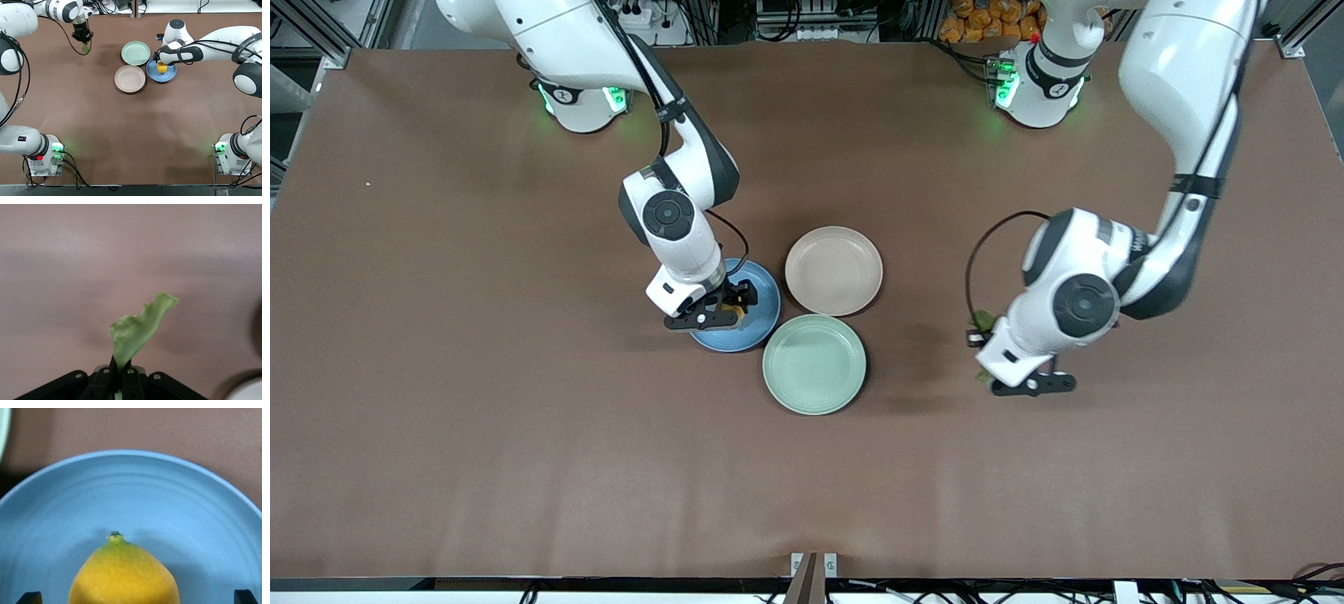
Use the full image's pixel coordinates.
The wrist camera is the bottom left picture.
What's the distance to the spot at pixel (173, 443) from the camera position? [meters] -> 0.193 m
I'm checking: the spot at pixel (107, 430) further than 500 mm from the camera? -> No
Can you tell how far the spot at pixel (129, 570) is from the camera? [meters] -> 0.158 m
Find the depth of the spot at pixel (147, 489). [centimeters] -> 18.6 cm
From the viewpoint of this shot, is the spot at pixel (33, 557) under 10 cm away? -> No
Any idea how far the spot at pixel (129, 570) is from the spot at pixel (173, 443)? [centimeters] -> 8.1 cm
